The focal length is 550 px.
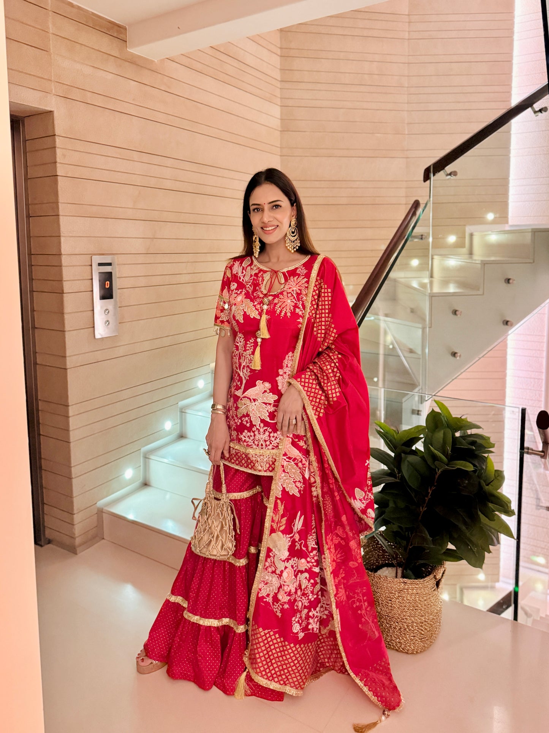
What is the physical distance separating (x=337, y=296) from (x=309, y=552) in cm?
85

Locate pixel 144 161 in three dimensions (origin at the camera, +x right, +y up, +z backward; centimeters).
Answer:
(-71, 112, -299)

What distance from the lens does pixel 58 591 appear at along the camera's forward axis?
8.05 ft

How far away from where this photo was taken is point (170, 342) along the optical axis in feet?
11.0

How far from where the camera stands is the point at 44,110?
2.45 m

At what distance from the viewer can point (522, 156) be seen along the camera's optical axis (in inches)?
128

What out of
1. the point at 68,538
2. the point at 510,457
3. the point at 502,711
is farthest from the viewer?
the point at 68,538

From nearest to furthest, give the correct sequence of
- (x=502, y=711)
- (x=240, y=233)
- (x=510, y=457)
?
(x=502, y=711), (x=510, y=457), (x=240, y=233)

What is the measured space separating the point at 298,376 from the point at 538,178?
241cm

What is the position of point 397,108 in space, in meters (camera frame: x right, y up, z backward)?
(1.03, 2.16, -4.59)

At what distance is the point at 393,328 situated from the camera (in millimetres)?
3396

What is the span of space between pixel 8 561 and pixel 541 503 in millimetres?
2390

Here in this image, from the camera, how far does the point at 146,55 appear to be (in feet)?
9.31

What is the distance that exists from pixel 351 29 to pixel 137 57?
240 centimetres

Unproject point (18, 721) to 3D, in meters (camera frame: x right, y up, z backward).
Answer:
(-0.50, -0.69, -1.07)

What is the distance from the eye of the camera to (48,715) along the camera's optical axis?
5.73 feet

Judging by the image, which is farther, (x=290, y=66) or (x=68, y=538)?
(x=290, y=66)

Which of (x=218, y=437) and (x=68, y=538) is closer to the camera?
(x=218, y=437)

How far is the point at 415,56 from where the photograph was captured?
15.0ft

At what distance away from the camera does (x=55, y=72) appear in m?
2.45

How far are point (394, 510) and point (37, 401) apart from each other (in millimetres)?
1855

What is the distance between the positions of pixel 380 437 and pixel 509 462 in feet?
1.79

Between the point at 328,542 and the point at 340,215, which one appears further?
the point at 340,215
